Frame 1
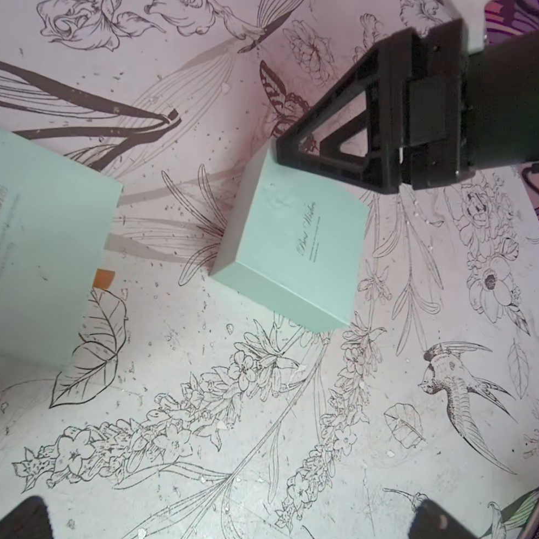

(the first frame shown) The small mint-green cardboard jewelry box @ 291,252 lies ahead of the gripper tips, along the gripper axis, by 16 centimeters.
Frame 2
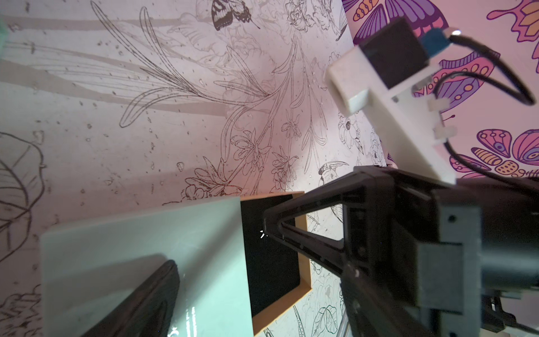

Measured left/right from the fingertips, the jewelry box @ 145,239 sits 5 centimeters left.
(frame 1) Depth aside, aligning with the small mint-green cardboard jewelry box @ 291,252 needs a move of 4 centimeters right and 2 centimeters up.
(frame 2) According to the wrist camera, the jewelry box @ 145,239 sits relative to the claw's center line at 2 centimeters up.
